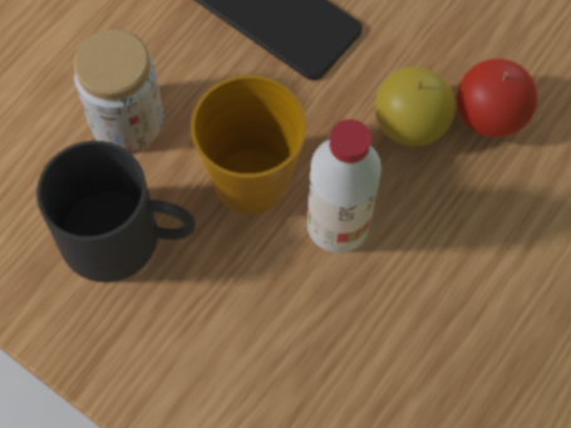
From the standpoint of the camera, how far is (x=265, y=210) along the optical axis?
91.8 centimetres

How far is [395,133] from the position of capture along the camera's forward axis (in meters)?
0.91

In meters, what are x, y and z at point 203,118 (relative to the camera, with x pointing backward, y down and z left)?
(-0.862, -0.078, 0.066)

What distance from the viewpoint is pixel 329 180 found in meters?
0.80

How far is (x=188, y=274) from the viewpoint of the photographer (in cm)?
90.1

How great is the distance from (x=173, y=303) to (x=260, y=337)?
0.256ft

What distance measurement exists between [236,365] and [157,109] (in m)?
0.23

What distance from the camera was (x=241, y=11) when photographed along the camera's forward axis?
996 millimetres

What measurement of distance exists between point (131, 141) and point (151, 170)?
0.03 meters

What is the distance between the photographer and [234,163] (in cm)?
93.8

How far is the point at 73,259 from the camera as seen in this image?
859 millimetres

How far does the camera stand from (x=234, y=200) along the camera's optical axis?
0.89 meters

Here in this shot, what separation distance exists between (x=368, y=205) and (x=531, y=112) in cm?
18.5

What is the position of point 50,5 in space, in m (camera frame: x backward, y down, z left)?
(-1.006, -0.200, 0.225)
